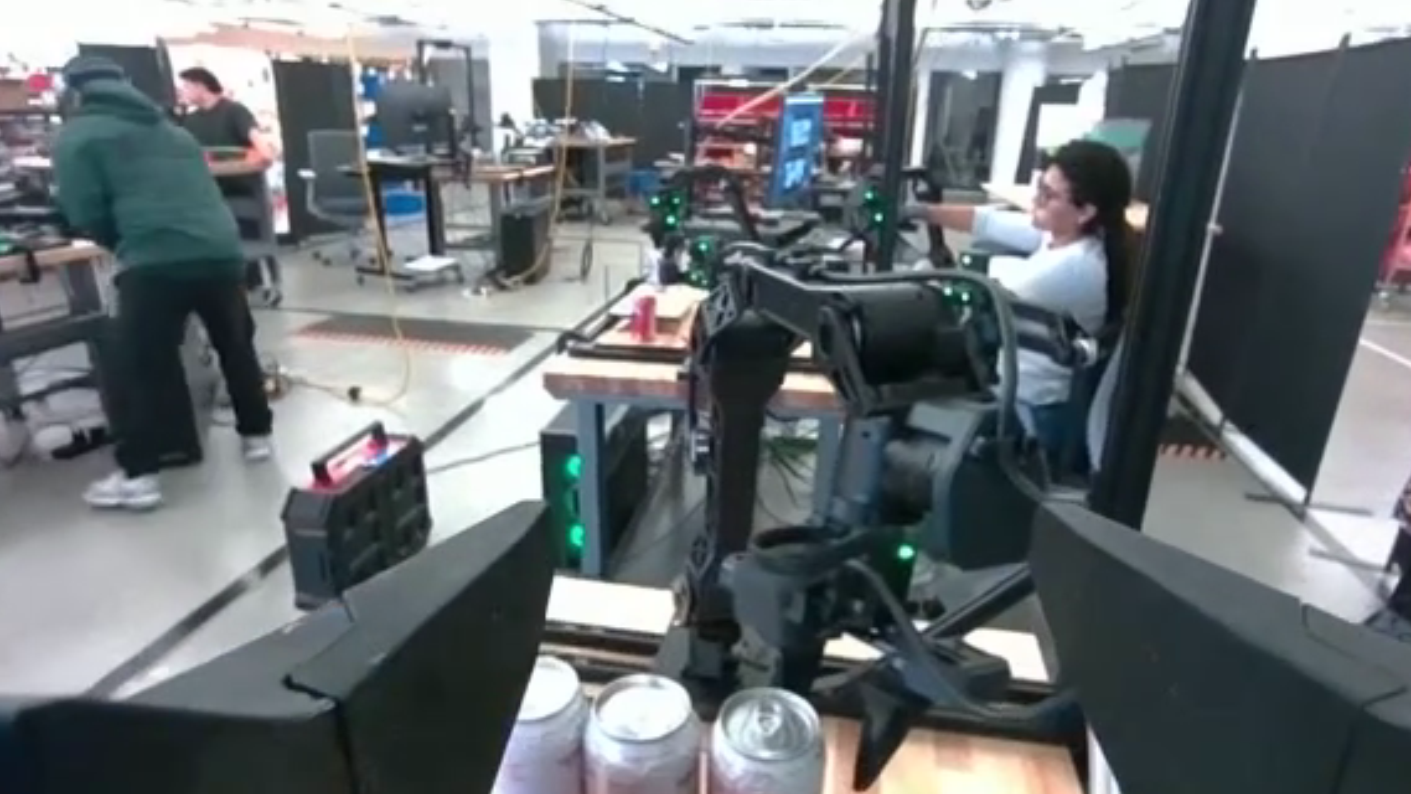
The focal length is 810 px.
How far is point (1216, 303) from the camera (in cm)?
388.5
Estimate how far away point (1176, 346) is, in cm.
64.4
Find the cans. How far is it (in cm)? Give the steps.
Pixel: (650, 743)
Edge pixels: (585, 753), (697, 758)
Size in pixels = sqrt((697 - 585)^2 + (758 - 753)^2) = 112 px
Real size: about 6.1 cm
Distance = focal length * real size / size in pixels = 810 * 6.1 / 112 = 44.1 cm
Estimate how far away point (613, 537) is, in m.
2.36
